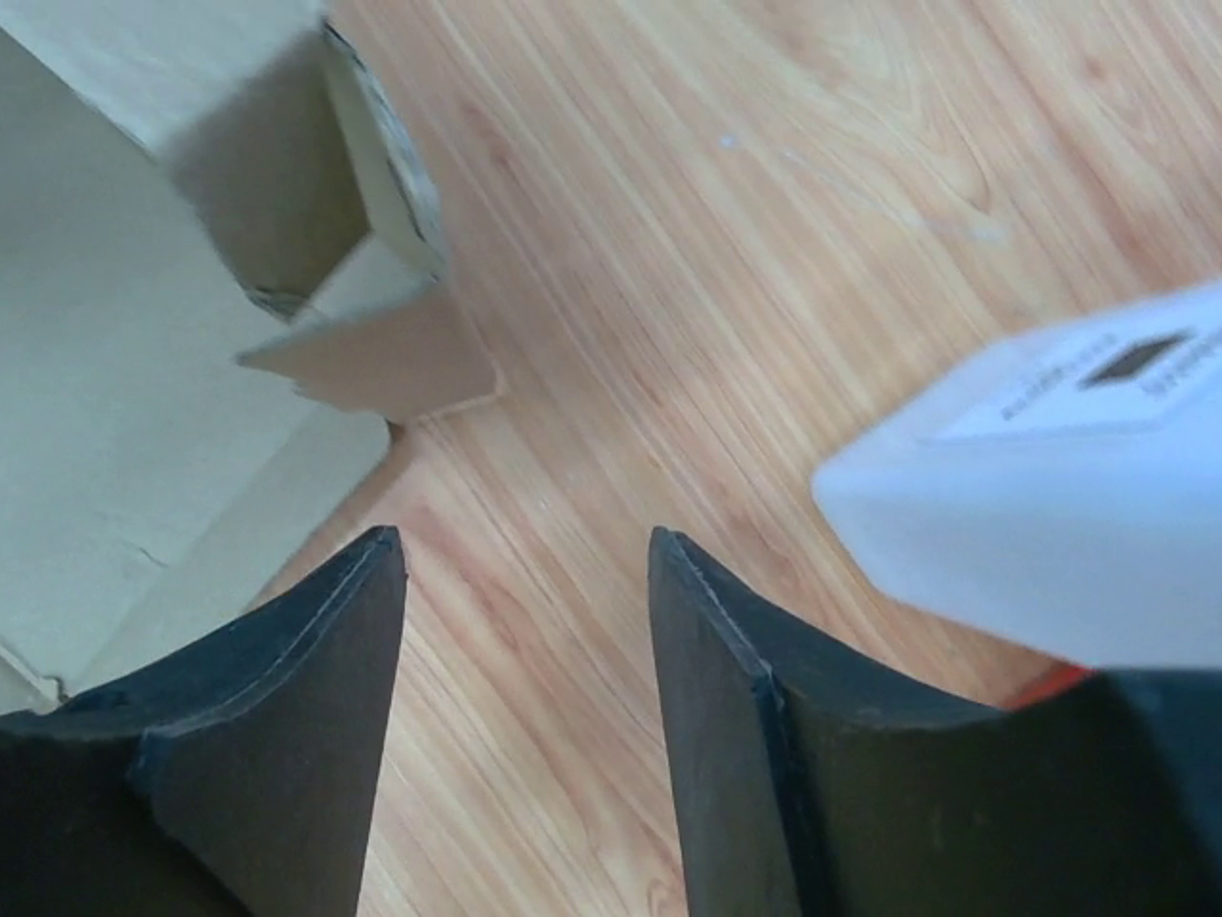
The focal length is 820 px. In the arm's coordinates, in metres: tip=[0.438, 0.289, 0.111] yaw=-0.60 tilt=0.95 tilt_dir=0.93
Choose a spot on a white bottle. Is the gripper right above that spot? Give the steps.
White bottle: pixel (1089, 501)
Going straight down, the gripper lands at: (494, 537)
Error right in the image: about 0.092 m
Error up in the image: about 0.009 m
Image right, in the arm's axes = (cos(yaw), sin(yaw)) = (cos(-0.60), sin(-0.60)) = (0.825, -0.565)
Image up, in the arm's axes = (-sin(yaw), cos(yaw)) = (0.565, 0.825)
Move = error right * image right + error up * image up = 0.092 * (0.825, -0.565) + 0.009 * (0.565, 0.825) = (0.081, -0.045) m
Goal = tip + move = (0.438, 0.289) + (0.081, -0.045) = (0.519, 0.244) m
Distance to move = sqrt(0.081^2 + (-0.045)^2) = 0.093 m
Lined up (within 0.02 m)? 0.093 >= 0.02, so no
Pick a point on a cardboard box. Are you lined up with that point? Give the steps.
Cardboard box: pixel (31, 486)
Going straight down, the gripper lands at: (494, 537)
Error right in the image: about -0.134 m
Error up in the image: about 0.016 m
Image right, in the arm's axes = (cos(yaw), sin(yaw)) = (cos(-0.60), sin(-0.60)) = (0.825, -0.565)
Image up, in the arm's axes = (-sin(yaw), cos(yaw)) = (0.565, 0.825)
Move = error right * image right + error up * image up = -0.134 * (0.825, -0.565) + 0.016 * (0.565, 0.825) = (-0.102, 0.089) m
Goal = tip + move = (0.438, 0.289) + (-0.102, 0.089) = (0.336, 0.378) m
Distance to move = sqrt((-0.102)^2 + 0.089^2) = 0.135 m
Lined up (within 0.02 m)? 0.135 >= 0.02, so no
